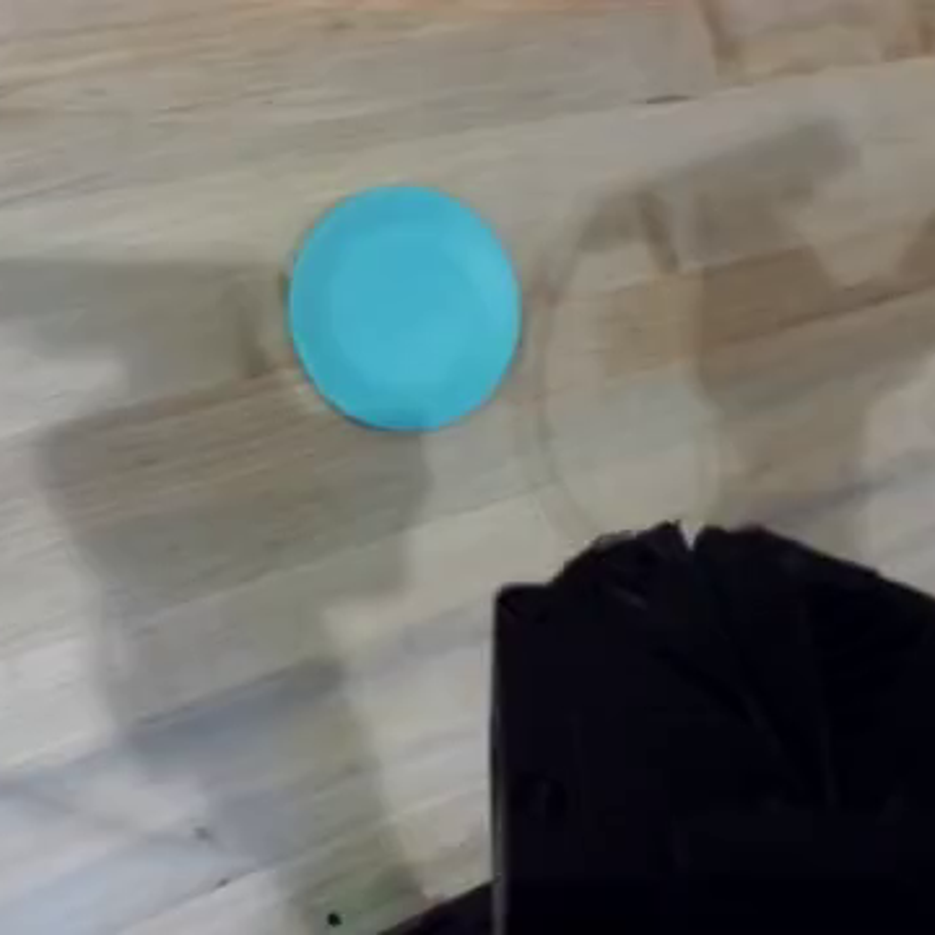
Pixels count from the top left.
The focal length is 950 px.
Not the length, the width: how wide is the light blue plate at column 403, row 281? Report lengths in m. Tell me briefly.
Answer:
The light blue plate at column 403, row 281 has a width of 0.113 metres.
